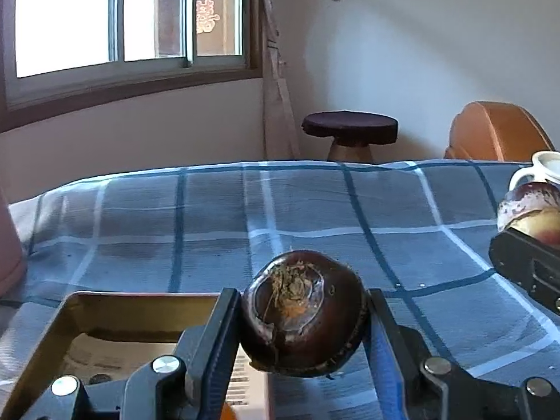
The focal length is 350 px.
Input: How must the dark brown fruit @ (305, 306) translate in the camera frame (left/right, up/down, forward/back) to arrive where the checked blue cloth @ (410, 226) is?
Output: Right 133 millimetres, up 6 millimetres, forward 306 millimetres
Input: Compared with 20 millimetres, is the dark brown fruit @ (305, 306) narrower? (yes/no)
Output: No
